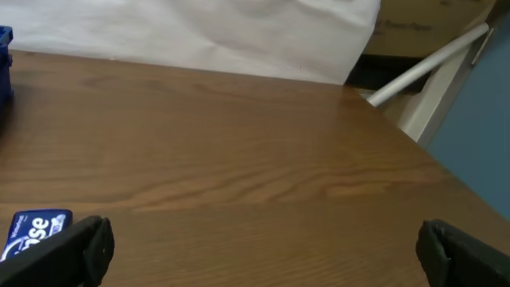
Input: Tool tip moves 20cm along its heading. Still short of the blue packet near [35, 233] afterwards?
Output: No
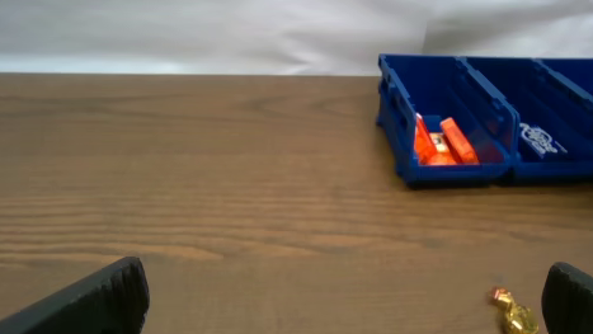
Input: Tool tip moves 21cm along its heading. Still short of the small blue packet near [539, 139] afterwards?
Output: Yes
